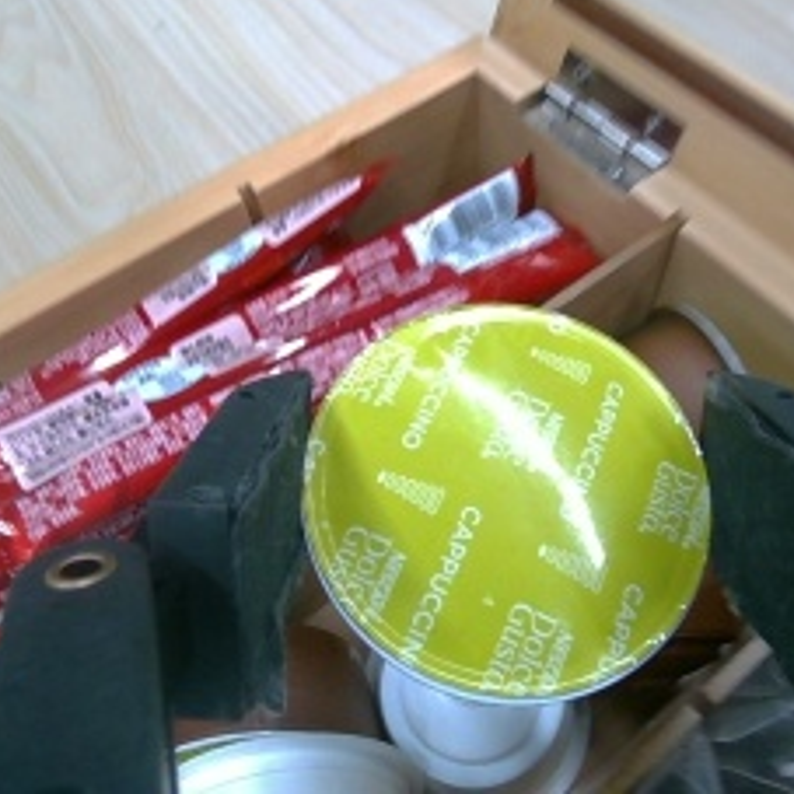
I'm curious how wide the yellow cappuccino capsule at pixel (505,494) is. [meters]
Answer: It's about 0.045 m across.
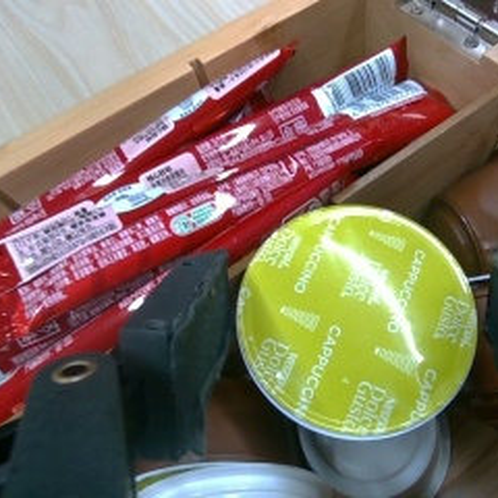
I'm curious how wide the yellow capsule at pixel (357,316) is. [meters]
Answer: It's about 0.047 m across.
